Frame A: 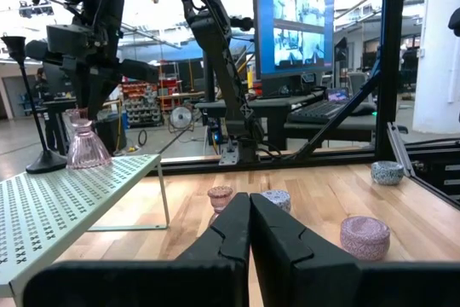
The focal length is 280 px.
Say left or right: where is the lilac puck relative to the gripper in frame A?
right
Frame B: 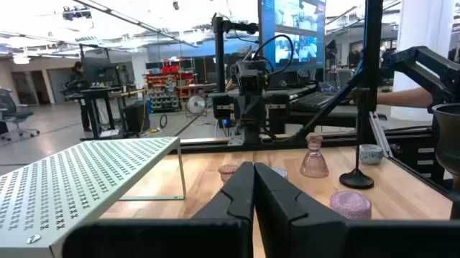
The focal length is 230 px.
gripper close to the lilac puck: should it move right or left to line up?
right
